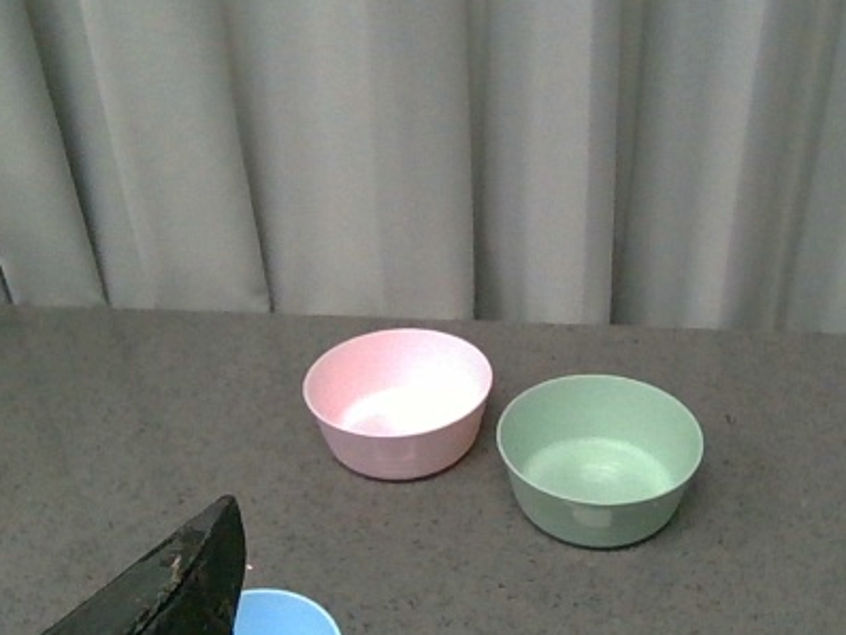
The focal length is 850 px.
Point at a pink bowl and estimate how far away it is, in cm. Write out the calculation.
Pixel: (393, 395)
Opposite edges: (307, 403), (484, 403)
Size in the image = 484 - 307 = 177 px
Physical size ≈ 11.4 cm
Distance from the camera = focal length × physical size / size in the image = 850 × 11.4 / 177 = 54.7 cm
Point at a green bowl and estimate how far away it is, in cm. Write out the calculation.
Pixel: (602, 452)
Opposite edges: (506, 461), (700, 461)
Size in the image = 700 - 506 = 194 px
Physical size ≈ 11.5 cm
Distance from the camera = focal length × physical size / size in the image = 850 × 11.5 / 194 = 50.4 cm
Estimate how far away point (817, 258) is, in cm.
71.5
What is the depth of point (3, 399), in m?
0.611
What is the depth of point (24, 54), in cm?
61.0
